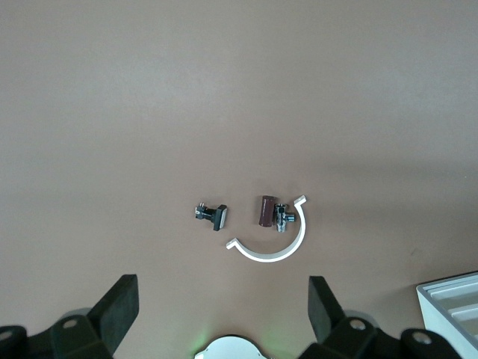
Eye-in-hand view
To be in line with the dark cylinder, the fingertips should slide six centimetres to the right.
Along the tool axis, the dark cylinder sits beyond the tool tip by forty-three centimetres.
